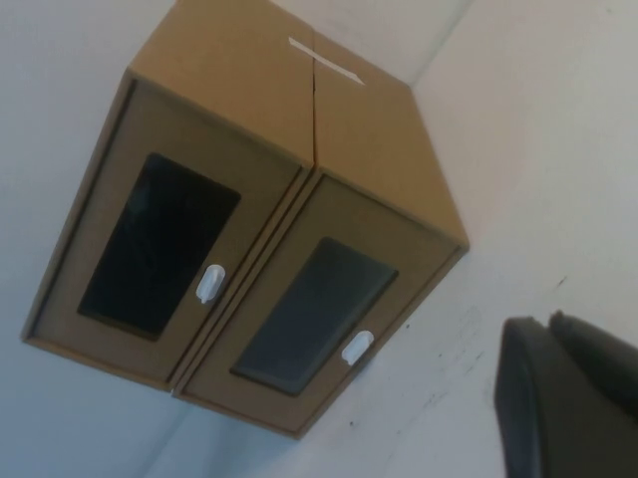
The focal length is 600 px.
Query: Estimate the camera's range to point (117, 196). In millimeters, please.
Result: 470 mm
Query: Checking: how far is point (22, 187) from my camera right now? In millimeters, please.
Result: 720 mm
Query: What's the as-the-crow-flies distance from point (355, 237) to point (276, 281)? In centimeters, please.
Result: 8.1 cm
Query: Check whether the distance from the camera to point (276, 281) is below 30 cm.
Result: No
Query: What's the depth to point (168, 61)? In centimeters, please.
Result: 45.8 cm
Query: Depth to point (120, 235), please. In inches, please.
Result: 19.4 in
